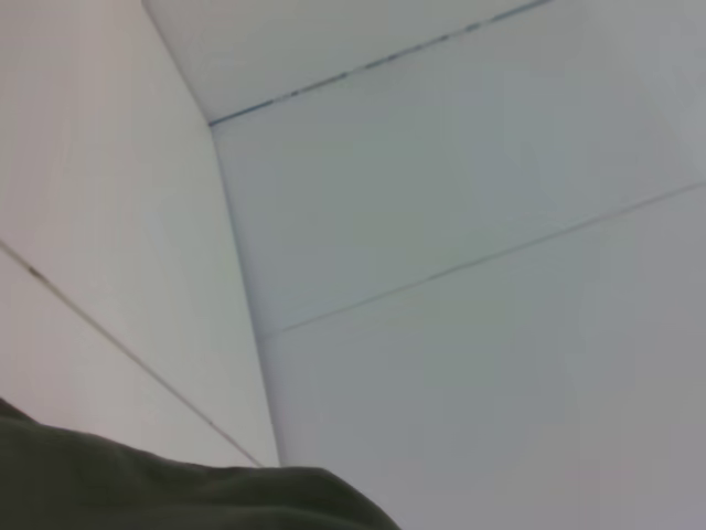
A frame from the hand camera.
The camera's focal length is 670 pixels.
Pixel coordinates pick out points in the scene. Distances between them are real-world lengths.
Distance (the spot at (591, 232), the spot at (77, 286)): 24.1 inches
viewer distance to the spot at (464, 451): 28.6 inches
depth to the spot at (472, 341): 30.8 inches
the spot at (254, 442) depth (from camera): 26.6 inches
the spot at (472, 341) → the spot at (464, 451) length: 4.9 inches
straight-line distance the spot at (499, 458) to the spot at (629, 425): 5.4 inches
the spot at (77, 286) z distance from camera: 15.8 inches
